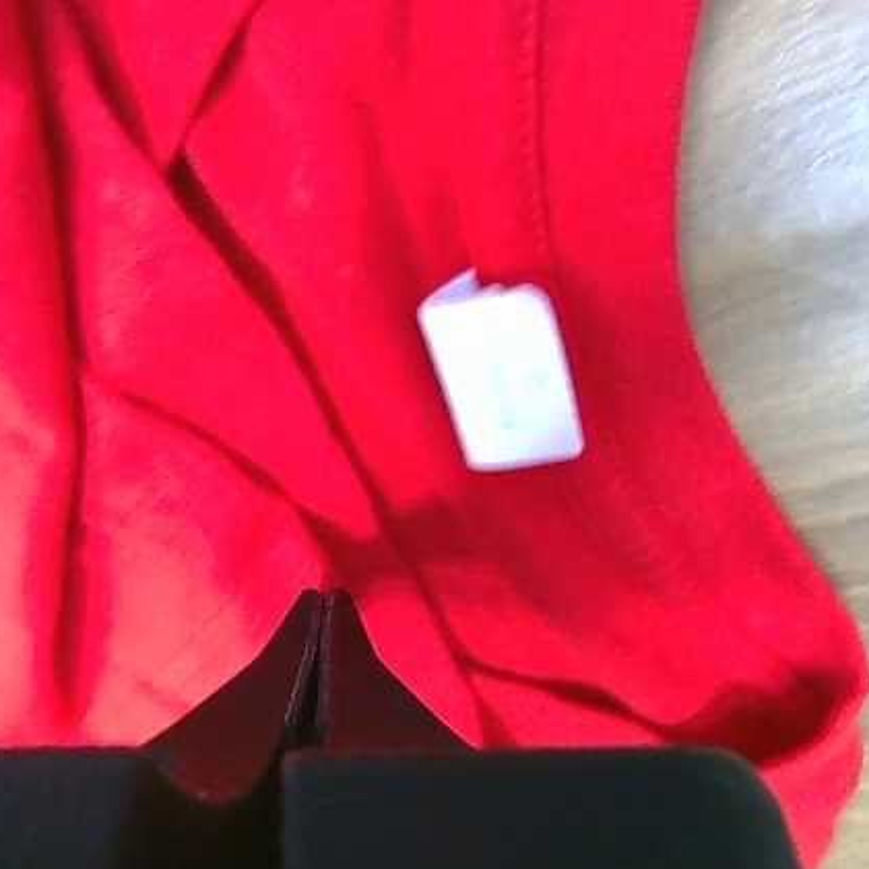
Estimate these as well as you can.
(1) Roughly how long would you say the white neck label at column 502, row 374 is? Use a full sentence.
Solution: Measured end to end, the white neck label at column 502, row 374 is approximately 3.0 cm.
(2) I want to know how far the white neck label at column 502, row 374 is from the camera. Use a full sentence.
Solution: The white neck label at column 502, row 374 appears at a camera distance of 11.6 cm.
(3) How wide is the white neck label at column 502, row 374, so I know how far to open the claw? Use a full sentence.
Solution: The breadth of the white neck label at column 502, row 374 is about 1.8 cm.
